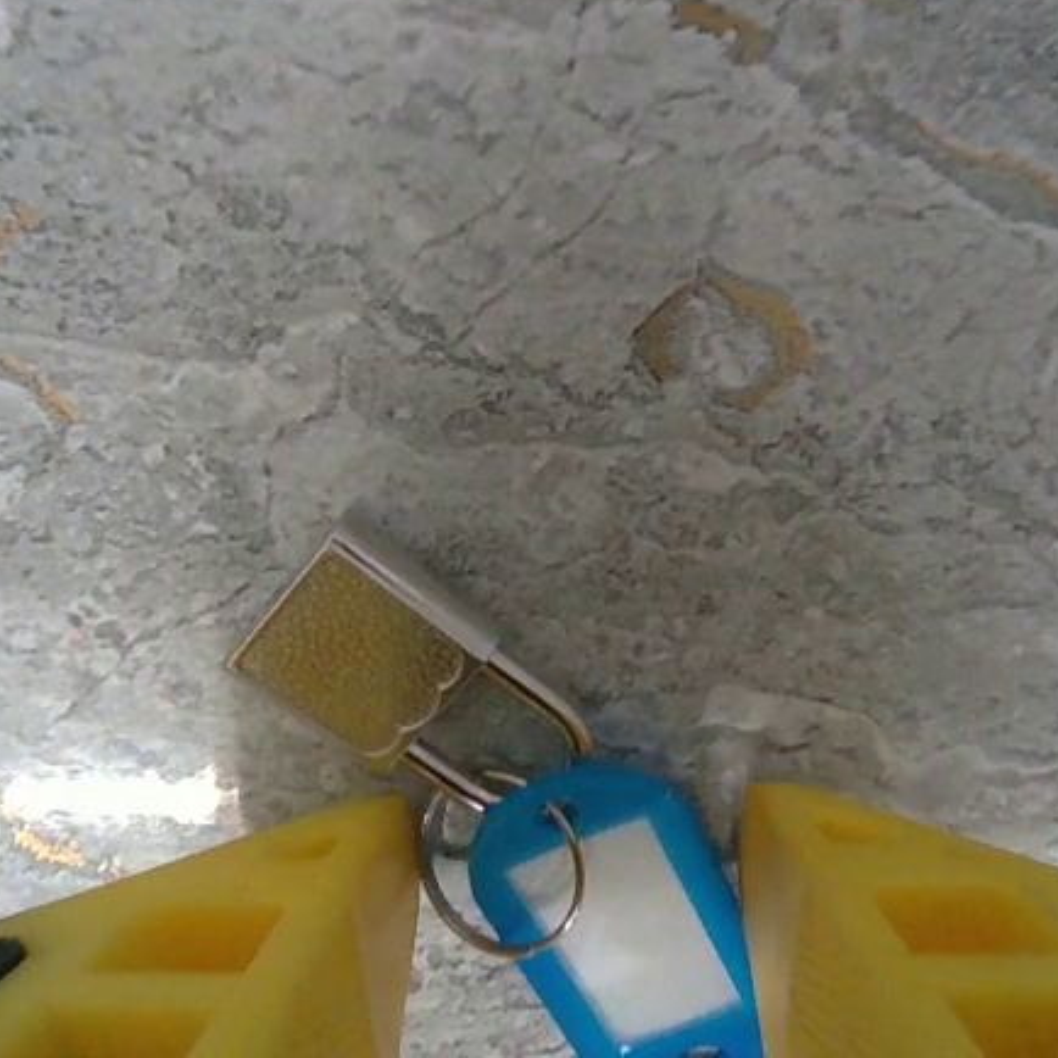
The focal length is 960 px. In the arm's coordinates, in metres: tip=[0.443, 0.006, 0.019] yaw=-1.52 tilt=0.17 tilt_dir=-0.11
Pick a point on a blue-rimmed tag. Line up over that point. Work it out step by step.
Blue-rimmed tag: at (644, 978)
Going straight down, the gripper lands at: (579, 834)
Error right in the picture ≈ 0.006 m
Error up in the picture ≈ -0.014 m
Picture right, in the arm's axes = (cos(yaw), sin(yaw)) = (cos(-1.52), sin(-1.52)) = (0.051, -0.999)
Picture up, in the arm's axes = (-sin(yaw), cos(yaw)) = (0.999, 0.051)
Move = error right × picture right + error up × picture up = 0.006 × (0.051, -0.999) + (-0.014) × (0.999, 0.051) = (-0.014, -0.007) m
Goal = tip + move = (0.443, 0.006) + (-0.014, -0.007) = (0.429, -0.001) m
Length of the move = √((-0.014)² + (-0.007)²) = 0.016 m
Lined up before the move (within 0.02 m)? 0.016 < 0.02, so yes
